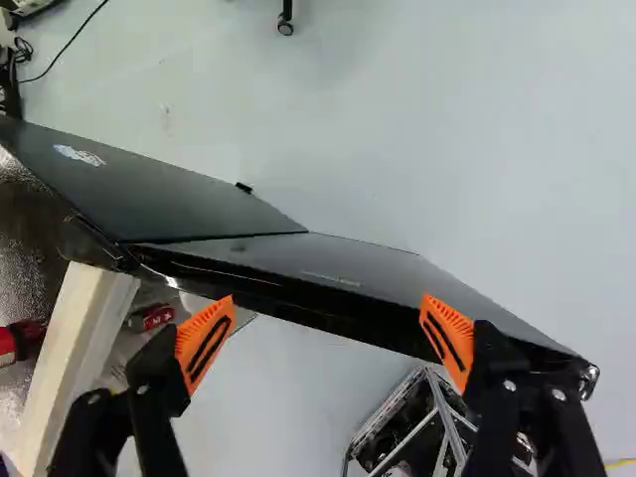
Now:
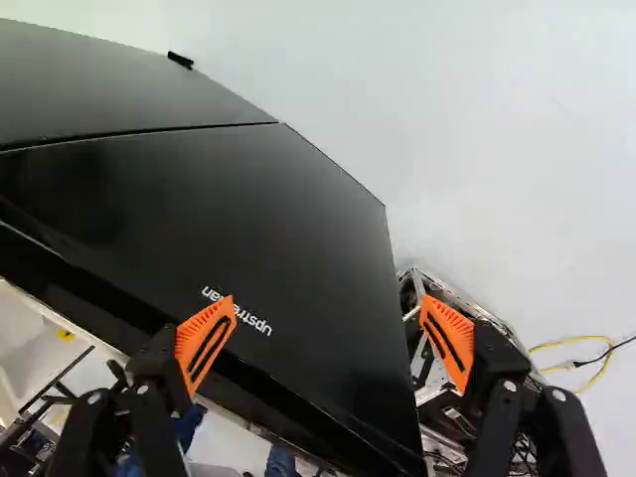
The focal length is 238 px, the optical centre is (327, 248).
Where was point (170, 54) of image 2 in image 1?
[237, 184]
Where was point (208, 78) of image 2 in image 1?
[260, 200]
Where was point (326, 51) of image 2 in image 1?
[349, 189]
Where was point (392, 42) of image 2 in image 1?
[396, 186]
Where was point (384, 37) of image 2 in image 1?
[390, 182]
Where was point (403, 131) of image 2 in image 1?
[408, 244]
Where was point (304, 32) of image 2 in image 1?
[334, 177]
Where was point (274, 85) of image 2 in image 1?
[309, 208]
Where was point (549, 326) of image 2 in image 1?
hidden
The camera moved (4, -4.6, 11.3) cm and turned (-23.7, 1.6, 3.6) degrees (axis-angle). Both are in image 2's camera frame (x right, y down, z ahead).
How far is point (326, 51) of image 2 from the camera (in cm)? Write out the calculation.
Match in image 1: (349, 189)
Lens distortion: small
Without the rotation = (349, 189) rotated by (23.7, -1.6, -3.6) degrees = (338, 63)
Parallax in x = 338 − 326 = 12 px
Pixels from centre = 338 − 327 = 11 px
Depth = (focal length × move right − pixels from centre × move ahead) / parallax = (238 × 4 − 11 × 11.3) / 12 = (952 − 124.3) / 12 = 827.7 / 12 = 69.0 cm
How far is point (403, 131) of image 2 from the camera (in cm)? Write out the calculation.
Match in image 1: (408, 244)
Lens distortion: small
Without the rotation = (408, 244) rotated by (23.7, -1.6, -3.6) degrees = (405, 134)
Parallax in y = 134 − 131 = 3 px, too small to triangulate
Depth ≈ 77.2 cm
